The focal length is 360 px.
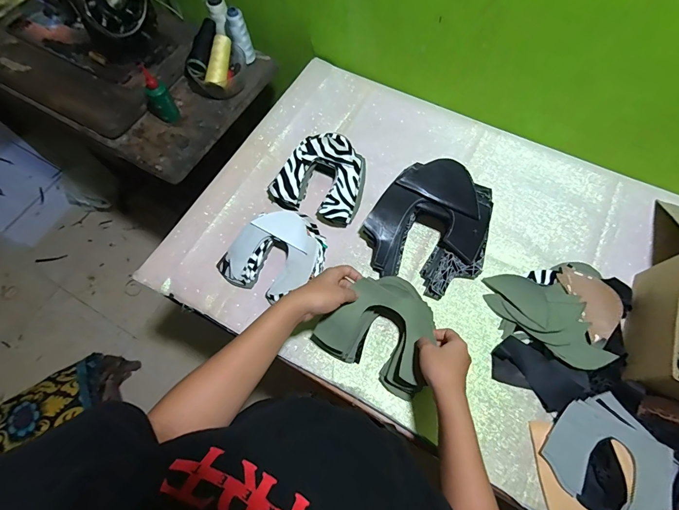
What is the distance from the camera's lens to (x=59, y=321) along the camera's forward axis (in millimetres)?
1346

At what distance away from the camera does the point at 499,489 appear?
1.633ft

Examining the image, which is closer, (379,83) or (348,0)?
(348,0)

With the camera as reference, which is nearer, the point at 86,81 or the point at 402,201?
the point at 402,201

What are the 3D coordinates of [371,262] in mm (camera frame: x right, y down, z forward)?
(56, 12, 620)

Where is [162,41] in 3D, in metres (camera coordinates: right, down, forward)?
(-0.405, -0.487, 0.814)

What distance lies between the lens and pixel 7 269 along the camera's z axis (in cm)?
138.8

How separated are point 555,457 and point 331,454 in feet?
1.015

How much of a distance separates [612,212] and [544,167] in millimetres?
141

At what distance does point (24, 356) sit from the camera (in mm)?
1274

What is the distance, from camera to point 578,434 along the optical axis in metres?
0.494

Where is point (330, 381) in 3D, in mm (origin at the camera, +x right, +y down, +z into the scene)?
(-14, 194, 546)

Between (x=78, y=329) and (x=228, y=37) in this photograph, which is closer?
(x=228, y=37)

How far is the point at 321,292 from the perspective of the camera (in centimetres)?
46.2

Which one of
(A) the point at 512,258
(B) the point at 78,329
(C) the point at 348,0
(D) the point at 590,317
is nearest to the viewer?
(D) the point at 590,317

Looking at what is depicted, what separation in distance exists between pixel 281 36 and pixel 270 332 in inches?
26.76

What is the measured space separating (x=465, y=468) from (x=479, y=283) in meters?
0.309

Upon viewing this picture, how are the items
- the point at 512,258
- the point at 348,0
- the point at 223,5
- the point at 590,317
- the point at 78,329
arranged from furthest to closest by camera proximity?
the point at 78,329, the point at 223,5, the point at 348,0, the point at 512,258, the point at 590,317

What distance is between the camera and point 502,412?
1.734 feet

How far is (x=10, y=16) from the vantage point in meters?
0.879

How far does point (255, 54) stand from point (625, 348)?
92.0 centimetres

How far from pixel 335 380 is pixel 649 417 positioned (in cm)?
44.2

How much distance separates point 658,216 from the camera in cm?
63.0
